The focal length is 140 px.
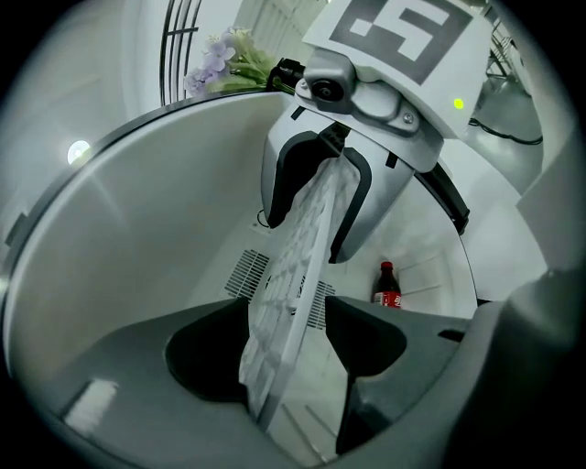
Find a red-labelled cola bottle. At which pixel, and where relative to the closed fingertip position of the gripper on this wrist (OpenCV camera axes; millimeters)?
(388, 287), offset (202, 65, 145)

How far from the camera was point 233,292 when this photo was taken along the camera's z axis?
0.20 meters

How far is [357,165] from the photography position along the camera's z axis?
0.255 feet

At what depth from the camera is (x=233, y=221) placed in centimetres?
23.7

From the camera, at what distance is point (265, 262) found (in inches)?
9.63

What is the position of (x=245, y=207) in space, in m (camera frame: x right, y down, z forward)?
(-0.094, -0.052, 0.269)

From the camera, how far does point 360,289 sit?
28.1cm

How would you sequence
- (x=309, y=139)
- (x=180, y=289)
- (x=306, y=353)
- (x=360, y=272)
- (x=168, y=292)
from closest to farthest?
(x=309, y=139) → (x=168, y=292) → (x=180, y=289) → (x=306, y=353) → (x=360, y=272)

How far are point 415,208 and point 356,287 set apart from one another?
204mm

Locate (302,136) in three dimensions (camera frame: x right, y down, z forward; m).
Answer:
(0.007, -0.070, 0.087)

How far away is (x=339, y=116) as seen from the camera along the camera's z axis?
0.229 feet

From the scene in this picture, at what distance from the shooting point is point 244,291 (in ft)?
0.69

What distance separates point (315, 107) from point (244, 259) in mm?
229

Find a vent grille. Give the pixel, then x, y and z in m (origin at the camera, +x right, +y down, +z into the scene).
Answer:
(245, 271), at (-0.079, 0.066, 0.225)

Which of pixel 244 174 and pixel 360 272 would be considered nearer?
pixel 244 174

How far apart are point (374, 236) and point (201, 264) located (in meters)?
0.36

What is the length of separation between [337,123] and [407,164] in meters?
0.05

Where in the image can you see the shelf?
(298, 266)

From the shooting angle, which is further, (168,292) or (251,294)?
(251,294)

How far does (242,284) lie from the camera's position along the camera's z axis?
213mm
